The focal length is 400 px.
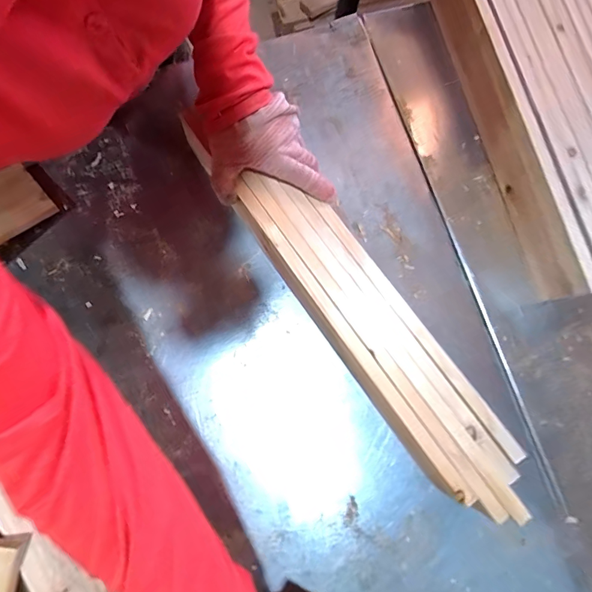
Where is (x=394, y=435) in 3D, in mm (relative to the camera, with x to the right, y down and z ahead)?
(107, 152, 469)

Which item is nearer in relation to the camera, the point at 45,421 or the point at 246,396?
the point at 45,421

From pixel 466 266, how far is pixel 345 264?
189mm

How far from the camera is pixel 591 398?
49.2 centimetres

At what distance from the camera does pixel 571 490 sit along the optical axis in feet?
1.552

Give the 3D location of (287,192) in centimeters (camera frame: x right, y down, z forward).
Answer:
(-1.0, -11.2, 42.5)

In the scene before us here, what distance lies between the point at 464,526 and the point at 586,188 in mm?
386

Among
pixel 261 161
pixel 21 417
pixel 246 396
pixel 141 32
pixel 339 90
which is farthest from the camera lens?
pixel 339 90

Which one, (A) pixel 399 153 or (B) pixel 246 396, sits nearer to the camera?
(B) pixel 246 396

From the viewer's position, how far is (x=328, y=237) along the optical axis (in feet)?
1.376

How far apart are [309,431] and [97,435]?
10.47 inches

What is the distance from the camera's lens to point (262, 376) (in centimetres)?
48.0

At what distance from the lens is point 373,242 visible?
503mm

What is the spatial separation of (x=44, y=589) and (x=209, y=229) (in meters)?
0.380

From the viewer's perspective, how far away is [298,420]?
476 millimetres

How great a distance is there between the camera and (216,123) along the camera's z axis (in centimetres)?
38.5

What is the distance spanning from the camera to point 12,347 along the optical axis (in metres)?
0.211

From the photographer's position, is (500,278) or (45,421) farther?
(500,278)

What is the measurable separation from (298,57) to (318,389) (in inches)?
17.46

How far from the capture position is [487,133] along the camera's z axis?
52.1cm

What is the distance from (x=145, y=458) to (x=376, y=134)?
18.43 inches

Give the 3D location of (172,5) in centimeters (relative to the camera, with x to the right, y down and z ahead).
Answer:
(-8.3, -19.5, 25.1)

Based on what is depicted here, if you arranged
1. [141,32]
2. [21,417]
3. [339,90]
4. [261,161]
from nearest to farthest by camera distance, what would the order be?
[21,417]
[141,32]
[261,161]
[339,90]
